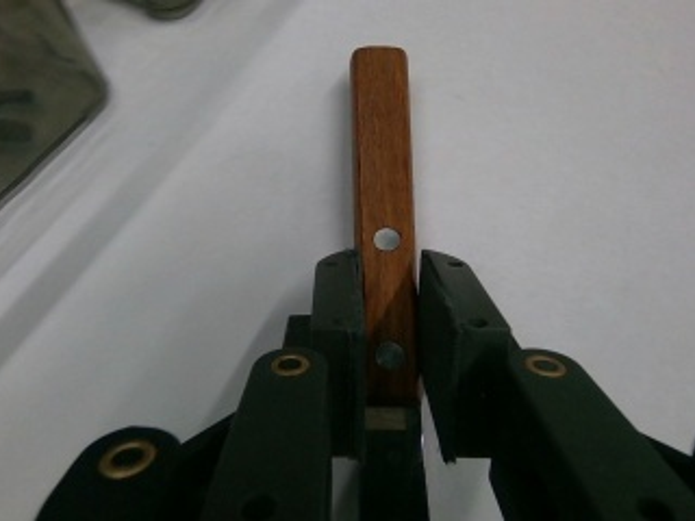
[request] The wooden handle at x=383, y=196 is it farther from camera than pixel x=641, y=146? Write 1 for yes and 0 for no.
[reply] 0
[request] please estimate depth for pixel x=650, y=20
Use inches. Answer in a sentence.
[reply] Along the camera's viewing axis, pixel x=650, y=20 is 6 in out.
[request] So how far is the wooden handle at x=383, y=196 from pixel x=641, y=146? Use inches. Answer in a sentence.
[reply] Pixel x=641, y=146 lies at a distance from the wooden handle at x=383, y=196 of about 4 in.
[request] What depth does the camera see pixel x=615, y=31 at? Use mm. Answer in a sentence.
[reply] Pixel x=615, y=31 sits 159 mm from the camera.
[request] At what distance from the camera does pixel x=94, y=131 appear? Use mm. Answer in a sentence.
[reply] From where the picture was taken, pixel x=94, y=131 is about 136 mm away.
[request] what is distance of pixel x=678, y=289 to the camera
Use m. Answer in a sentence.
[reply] In camera coordinates, pixel x=678, y=289 has a depth of 0.12 m.
